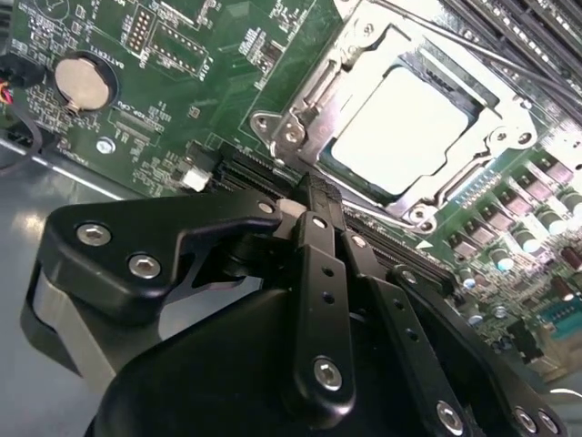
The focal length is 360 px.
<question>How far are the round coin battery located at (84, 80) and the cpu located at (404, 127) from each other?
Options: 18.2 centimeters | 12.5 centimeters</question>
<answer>12.5 centimeters</answer>
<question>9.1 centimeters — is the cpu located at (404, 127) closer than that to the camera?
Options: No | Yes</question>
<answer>No</answer>
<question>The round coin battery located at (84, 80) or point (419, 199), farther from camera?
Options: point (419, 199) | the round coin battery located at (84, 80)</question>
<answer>point (419, 199)</answer>
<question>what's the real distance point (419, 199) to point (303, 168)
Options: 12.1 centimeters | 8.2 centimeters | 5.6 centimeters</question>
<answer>5.6 centimeters</answer>
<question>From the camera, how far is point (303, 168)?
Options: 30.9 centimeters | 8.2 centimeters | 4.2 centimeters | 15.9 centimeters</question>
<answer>15.9 centimeters</answer>
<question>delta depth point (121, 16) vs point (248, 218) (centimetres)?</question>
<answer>2.4 centimeters.</answer>
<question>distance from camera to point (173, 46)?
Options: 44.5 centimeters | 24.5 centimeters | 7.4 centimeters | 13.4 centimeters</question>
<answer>13.4 centimeters</answer>
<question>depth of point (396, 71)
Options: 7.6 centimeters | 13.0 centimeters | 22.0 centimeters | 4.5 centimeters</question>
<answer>13.0 centimeters</answer>
